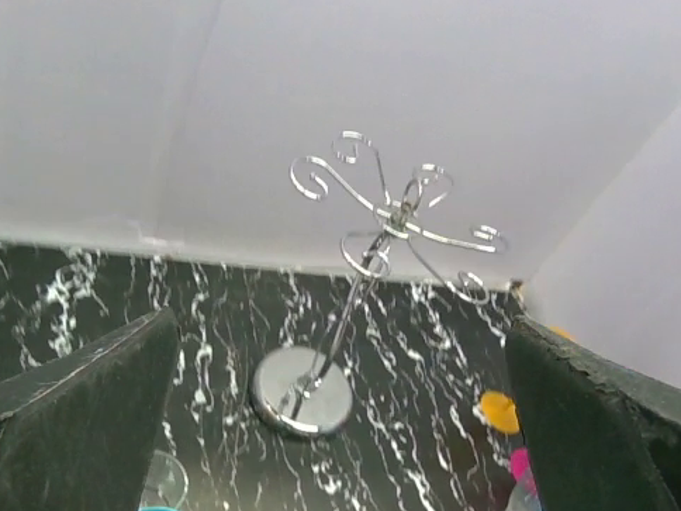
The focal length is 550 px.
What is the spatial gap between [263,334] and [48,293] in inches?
11.62

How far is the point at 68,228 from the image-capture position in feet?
2.667

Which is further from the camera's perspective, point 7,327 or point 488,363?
point 488,363

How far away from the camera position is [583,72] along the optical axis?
2.810ft

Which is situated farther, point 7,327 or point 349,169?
point 349,169

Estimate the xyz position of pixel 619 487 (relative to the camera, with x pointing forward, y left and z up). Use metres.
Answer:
(0.086, -0.044, -0.037)

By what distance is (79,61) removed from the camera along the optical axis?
2.180 ft

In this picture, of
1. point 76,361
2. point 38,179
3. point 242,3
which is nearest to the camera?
point 76,361

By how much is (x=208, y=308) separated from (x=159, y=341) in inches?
27.52

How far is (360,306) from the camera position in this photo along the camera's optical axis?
0.948 metres

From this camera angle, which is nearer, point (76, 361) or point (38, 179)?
point (76, 361)

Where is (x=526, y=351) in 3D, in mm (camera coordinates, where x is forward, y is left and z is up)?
(132, -45, -23)

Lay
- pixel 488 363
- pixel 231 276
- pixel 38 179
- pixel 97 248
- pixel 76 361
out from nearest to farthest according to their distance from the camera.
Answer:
pixel 76 361, pixel 38 179, pixel 97 248, pixel 231 276, pixel 488 363

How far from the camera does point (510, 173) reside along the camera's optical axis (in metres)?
0.977

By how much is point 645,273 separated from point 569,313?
184 millimetres

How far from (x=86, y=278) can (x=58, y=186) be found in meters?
0.134

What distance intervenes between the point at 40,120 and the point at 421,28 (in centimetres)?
51.3

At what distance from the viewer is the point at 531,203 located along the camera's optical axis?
1044 mm

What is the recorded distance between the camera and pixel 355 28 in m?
0.727

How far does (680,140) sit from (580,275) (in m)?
0.302

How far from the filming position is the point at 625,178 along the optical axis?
101.3 cm

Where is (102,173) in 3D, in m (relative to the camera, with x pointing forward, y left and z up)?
(0.777, 0.335, 0.115)

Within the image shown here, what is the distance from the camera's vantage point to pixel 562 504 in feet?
0.357
